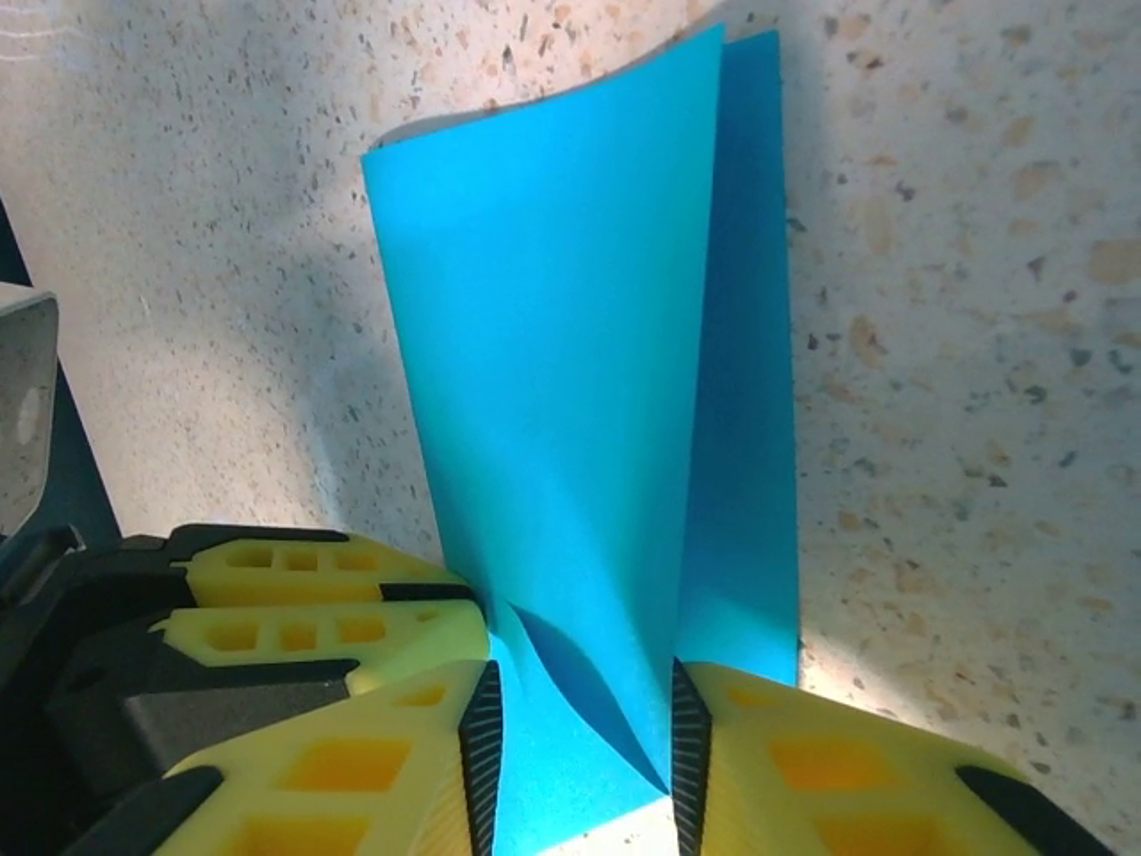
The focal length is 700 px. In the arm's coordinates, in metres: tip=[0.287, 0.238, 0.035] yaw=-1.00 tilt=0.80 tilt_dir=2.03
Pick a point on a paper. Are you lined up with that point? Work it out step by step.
Paper: pixel (544, 227)
Where the gripper would land if lowered straight down: (703, 609)
Error right in the image ≈ -0.033 m
Error up in the image ≈ 0.057 m
Image right, in the arm's axes = (cos(yaw), sin(yaw)) = (cos(-1.00), sin(-1.00)) = (0.540, -0.841)
Image up, in the arm's axes = (-sin(yaw), cos(yaw)) = (0.841, 0.540)
Move = error right * image right + error up * image up = -0.033 * (0.540, -0.841) + 0.057 * (0.841, 0.540) = (0.030, 0.059) m
Goal = tip + move = (0.287, 0.238) + (0.030, 0.059) = (0.317, 0.297) m
Distance to move = sqrt(0.030^2 + 0.059^2) = 0.066 m
Lined up (within 0.02 m)? 0.066 >= 0.02, so no
